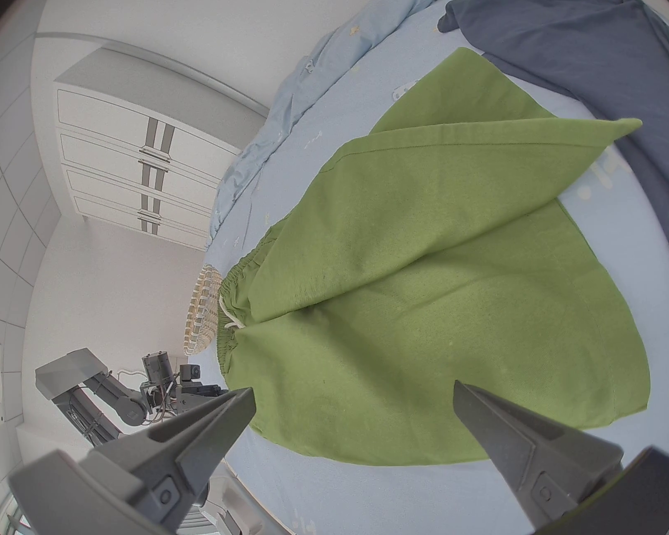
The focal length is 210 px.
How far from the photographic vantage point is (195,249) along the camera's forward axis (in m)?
2.328

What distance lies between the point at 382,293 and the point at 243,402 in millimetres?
126

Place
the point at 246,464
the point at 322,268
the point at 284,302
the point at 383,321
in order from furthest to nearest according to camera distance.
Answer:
the point at 246,464
the point at 284,302
the point at 322,268
the point at 383,321

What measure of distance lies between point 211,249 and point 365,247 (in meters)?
1.239

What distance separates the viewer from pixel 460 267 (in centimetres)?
12.8

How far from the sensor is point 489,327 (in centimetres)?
10.6

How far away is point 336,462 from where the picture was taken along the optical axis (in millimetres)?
156

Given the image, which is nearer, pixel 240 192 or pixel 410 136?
pixel 410 136

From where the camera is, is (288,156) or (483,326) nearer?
(483,326)

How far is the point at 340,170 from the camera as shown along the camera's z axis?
0.185 metres

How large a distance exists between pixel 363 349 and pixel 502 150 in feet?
0.568

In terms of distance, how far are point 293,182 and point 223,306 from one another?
27.2 centimetres

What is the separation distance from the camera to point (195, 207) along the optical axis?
1661mm

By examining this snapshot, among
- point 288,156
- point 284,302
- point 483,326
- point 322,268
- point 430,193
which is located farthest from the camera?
point 288,156

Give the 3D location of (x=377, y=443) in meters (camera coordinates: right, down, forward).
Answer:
(0.031, 0.130, 0.126)

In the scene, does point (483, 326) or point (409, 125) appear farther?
point (409, 125)

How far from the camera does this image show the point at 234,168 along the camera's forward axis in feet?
2.878

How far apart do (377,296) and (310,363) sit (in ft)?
0.301

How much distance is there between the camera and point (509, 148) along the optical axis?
0.095 m

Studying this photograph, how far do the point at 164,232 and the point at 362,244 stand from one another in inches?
100.82

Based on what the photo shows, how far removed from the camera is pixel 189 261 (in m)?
2.306

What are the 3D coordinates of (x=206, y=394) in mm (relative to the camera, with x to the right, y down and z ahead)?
(-245, 233, 329)

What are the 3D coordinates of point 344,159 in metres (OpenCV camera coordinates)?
(0.008, -0.097, 0.183)
